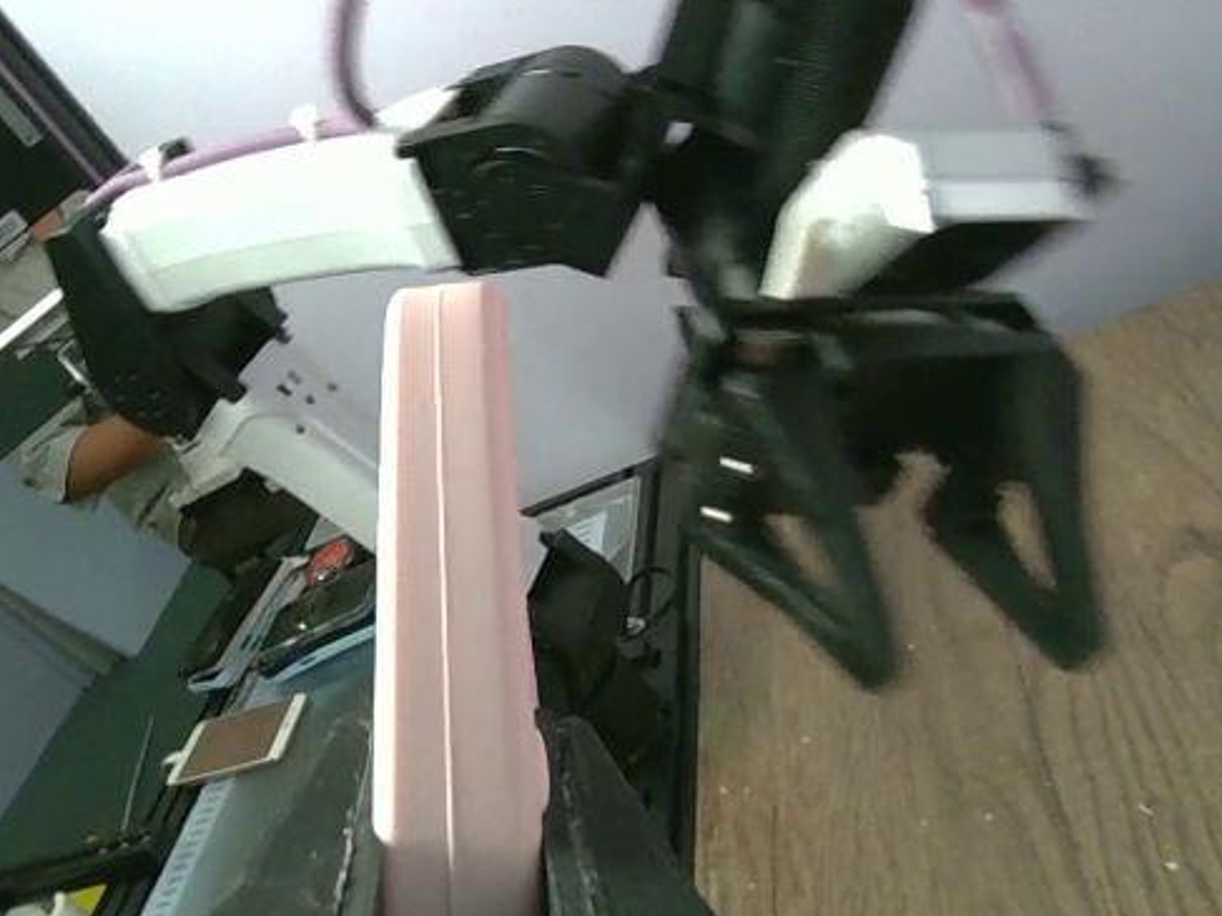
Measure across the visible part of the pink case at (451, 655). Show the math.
True size ≈ 1.3 cm
Opposite edges: (378, 656), (531, 654)
Size in the image = √((531 − 378)² + (656 − 654)²) = 153 px
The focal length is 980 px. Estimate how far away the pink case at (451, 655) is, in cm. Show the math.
Distance from the camera = focal length × true size / size in the image = 980 × 1.3 / 153 = 8.3 cm
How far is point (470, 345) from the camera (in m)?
0.107
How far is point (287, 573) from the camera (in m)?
1.080
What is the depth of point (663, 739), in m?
0.599
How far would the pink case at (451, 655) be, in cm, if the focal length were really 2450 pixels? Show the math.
Distance from the camera = focal length × true size / size in the image = 2450 × 1.3 / 153 = 20.8 cm
